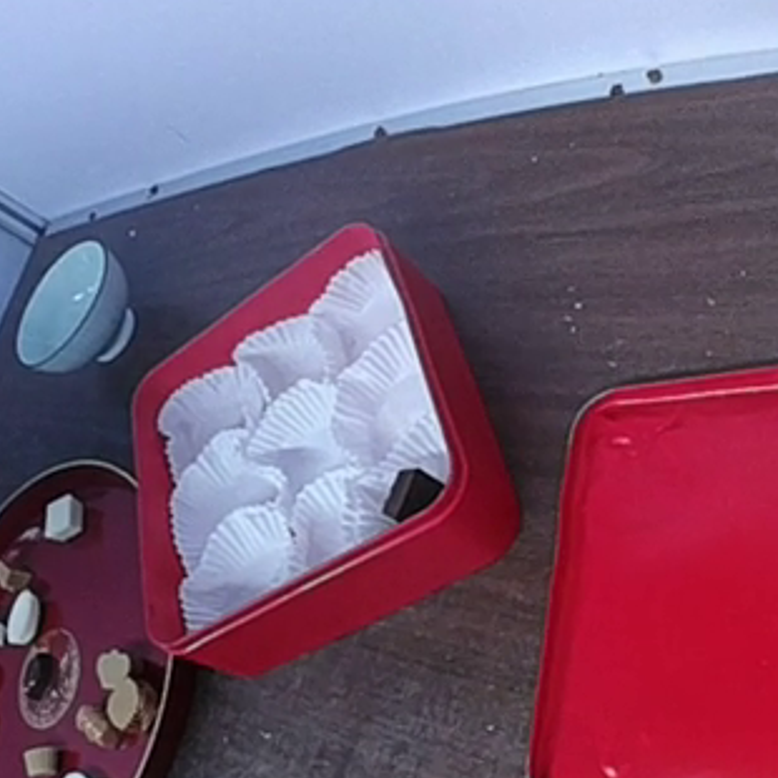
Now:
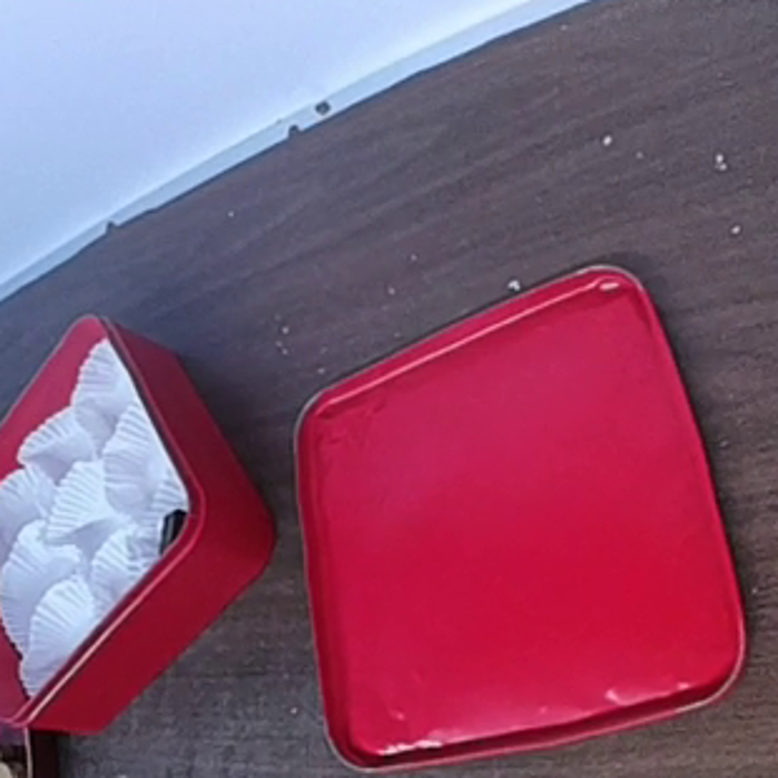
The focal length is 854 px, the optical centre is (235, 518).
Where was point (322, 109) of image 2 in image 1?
[654, 77]
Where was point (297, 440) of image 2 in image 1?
[573, 433]
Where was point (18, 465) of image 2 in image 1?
[230, 362]
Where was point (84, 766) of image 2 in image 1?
[222, 708]
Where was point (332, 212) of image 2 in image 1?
[655, 192]
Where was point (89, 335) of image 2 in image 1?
[355, 245]
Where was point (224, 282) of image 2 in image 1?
[513, 230]
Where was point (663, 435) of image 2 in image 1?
out of view
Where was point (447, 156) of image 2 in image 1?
out of view
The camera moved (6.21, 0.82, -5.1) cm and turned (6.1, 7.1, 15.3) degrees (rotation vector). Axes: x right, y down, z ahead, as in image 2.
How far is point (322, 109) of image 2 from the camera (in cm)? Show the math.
In image 1: (654, 77)
Lens distortion: too large to triangulate
Depth by eye ≈ 50.5 cm
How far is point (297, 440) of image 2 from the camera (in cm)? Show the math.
In image 1: (573, 433)
Lens distortion: too large to triangulate
Depth by eye ≈ 41.8 cm
